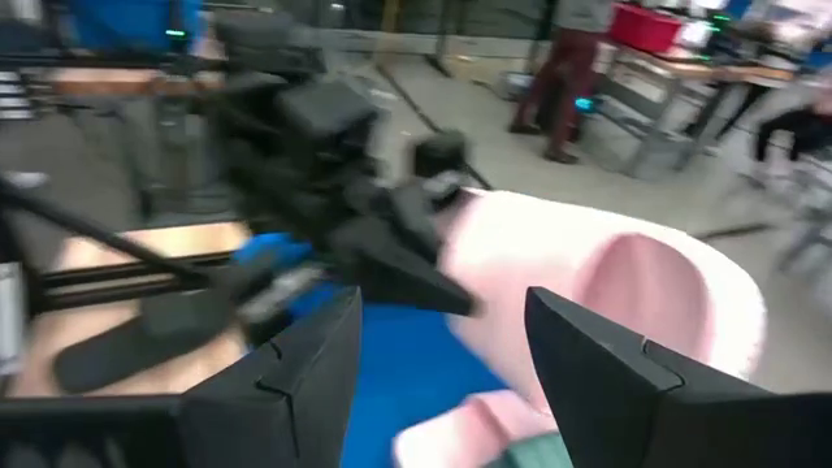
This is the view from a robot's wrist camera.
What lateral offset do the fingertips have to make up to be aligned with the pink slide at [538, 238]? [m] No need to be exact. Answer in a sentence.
Relative to the jaws, the side-to-side position of the pink slide at [538, 238] is 0.05 metres to the right.

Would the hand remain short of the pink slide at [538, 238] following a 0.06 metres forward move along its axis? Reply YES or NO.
YES

